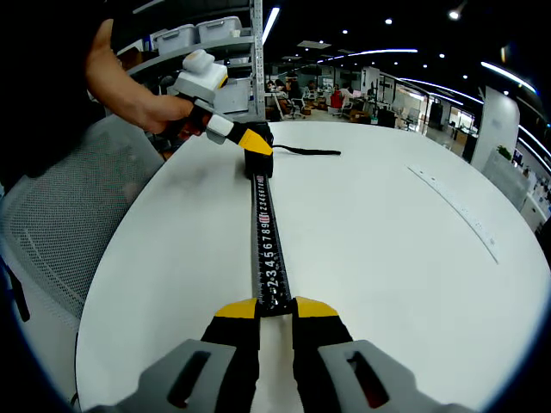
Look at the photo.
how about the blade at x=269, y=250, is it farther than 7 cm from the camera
yes
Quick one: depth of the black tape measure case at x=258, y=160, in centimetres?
about 27 cm
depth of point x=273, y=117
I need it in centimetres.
about 376 cm
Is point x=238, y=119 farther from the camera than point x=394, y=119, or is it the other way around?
point x=394, y=119
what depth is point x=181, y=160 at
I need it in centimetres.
about 38 cm
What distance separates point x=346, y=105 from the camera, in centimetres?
about 432 cm
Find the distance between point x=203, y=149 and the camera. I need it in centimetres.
about 43 cm
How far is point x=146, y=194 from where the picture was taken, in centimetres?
about 27 cm
